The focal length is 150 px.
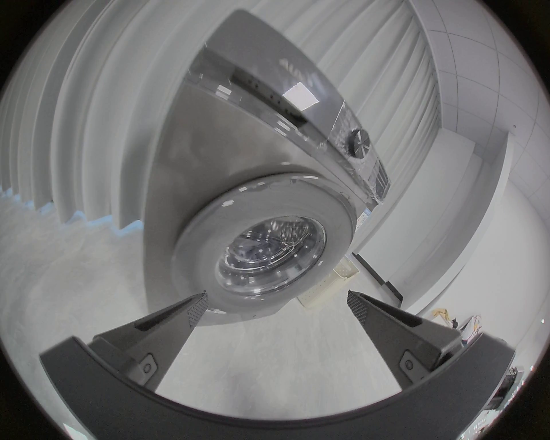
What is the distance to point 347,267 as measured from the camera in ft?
3.501

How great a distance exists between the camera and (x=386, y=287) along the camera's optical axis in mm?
1990

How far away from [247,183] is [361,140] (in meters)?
0.239

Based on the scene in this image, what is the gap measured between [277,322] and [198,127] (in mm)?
898

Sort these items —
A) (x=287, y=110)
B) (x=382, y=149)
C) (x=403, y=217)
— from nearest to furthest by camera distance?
(x=287, y=110) < (x=382, y=149) < (x=403, y=217)

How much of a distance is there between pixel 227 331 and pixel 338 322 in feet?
2.747

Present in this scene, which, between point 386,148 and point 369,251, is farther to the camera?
point 369,251

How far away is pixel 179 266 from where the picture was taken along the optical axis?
0.229m

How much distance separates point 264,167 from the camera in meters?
0.226

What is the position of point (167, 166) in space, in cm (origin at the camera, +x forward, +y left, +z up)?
(16.5, 14.2, 7.1)

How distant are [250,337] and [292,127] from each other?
0.797 metres

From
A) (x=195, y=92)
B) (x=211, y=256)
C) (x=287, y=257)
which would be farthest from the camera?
(x=287, y=257)

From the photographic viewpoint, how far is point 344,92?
0.670 m

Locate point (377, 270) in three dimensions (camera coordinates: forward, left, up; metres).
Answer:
(2.080, -1.713, -0.851)

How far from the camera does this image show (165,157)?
0.517ft

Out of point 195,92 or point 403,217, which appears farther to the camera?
point 403,217

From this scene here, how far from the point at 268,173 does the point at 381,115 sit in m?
1.292

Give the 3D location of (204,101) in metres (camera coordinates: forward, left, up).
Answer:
(0.138, 0.083, 0.140)

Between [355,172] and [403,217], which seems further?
[403,217]

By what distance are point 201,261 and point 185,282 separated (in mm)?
65

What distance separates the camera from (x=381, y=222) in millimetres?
2122

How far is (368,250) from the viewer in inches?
88.04

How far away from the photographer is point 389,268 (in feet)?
6.412
